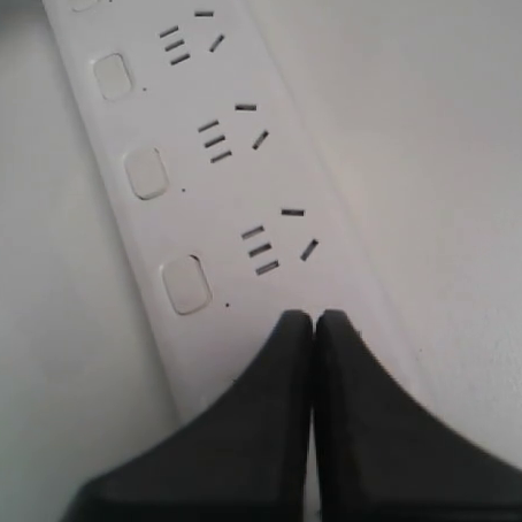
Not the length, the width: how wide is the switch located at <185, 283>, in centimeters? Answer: Approx. 1.2 centimeters
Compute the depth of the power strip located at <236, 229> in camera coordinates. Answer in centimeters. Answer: Approx. 18.3 centimeters
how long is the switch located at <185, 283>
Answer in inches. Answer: Approx. 0.7 inches
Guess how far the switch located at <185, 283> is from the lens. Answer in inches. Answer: Approx. 7.1 inches
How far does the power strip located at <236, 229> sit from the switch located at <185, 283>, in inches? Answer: Approx. 0.9 inches
